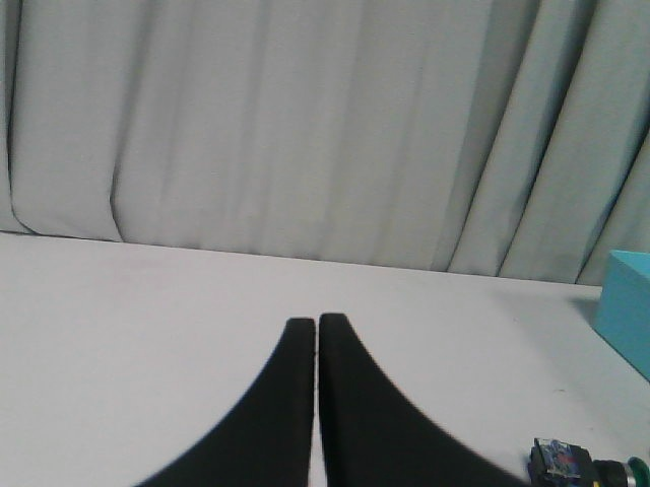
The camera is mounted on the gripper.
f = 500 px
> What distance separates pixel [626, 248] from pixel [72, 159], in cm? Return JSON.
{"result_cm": 74.4}
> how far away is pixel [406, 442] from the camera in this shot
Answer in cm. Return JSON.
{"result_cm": 6.8}
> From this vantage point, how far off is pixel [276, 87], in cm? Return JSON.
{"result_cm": 59.5}
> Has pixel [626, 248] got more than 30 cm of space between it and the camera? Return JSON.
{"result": true}
